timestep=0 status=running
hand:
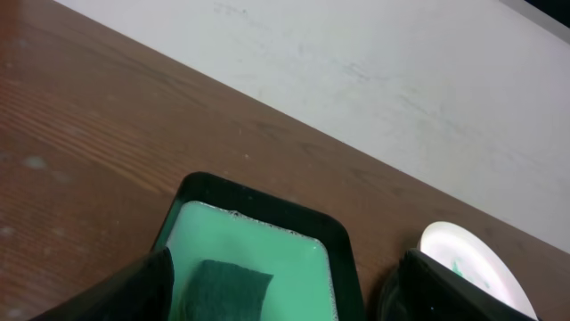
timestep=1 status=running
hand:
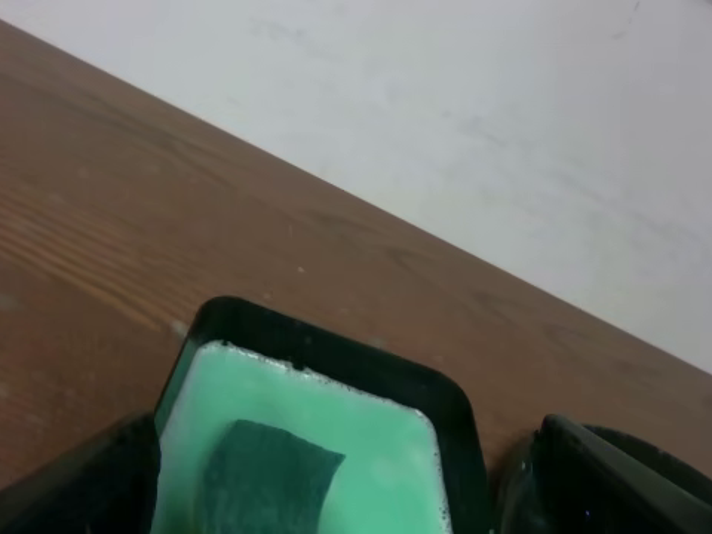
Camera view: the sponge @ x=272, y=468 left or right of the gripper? Left
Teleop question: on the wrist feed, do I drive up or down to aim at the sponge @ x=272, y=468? Down
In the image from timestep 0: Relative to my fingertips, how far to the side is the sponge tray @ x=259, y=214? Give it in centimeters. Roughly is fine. 3 centimeters to the left
